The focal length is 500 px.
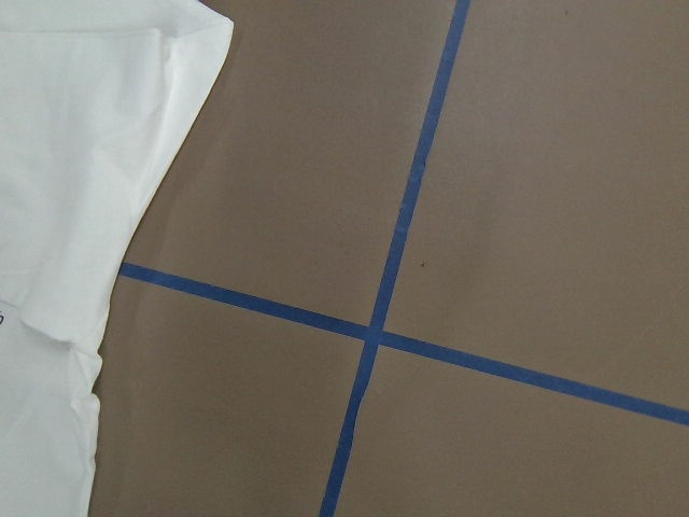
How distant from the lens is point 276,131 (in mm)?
363

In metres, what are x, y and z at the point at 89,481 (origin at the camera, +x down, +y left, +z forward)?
(0.154, 0.175, 0.340)

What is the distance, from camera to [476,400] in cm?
34.4

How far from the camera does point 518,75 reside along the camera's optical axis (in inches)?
14.28

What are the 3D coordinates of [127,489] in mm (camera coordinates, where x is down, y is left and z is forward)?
(161, 151, 344)

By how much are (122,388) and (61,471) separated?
0.068m

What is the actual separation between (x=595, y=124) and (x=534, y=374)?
0.184 m

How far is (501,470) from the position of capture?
0.340 metres

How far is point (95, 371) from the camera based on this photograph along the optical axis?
341 millimetres

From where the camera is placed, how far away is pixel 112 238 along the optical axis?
0.342 meters

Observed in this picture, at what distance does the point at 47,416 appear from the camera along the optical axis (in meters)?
0.345

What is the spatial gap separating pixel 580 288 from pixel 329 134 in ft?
0.685

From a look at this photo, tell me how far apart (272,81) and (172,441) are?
0.267 meters

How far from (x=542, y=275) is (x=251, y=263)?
20.6 cm

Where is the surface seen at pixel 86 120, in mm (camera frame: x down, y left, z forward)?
(-95, 180, 344)

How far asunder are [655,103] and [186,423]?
0.405 m

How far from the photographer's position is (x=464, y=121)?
0.361 metres

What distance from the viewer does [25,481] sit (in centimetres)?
34.3
